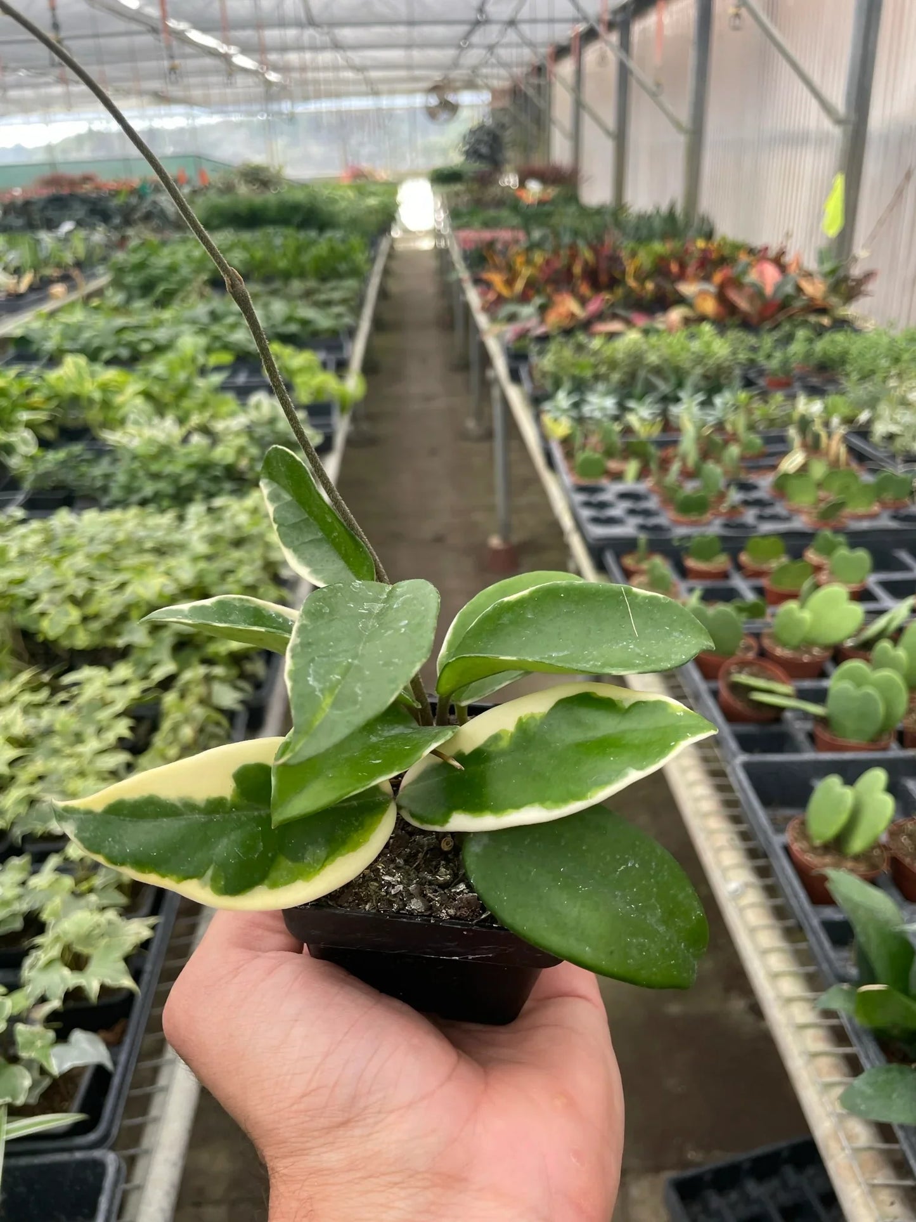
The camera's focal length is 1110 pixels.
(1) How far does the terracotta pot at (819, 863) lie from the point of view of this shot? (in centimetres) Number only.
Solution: 72.3
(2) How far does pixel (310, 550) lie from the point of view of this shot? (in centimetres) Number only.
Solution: 51.2
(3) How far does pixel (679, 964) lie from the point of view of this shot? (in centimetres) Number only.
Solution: 44.4
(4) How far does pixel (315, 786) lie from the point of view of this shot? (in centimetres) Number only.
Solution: 41.7
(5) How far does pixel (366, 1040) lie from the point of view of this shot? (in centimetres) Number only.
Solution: 50.1
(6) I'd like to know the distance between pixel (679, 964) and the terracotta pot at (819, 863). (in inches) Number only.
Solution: 12.5
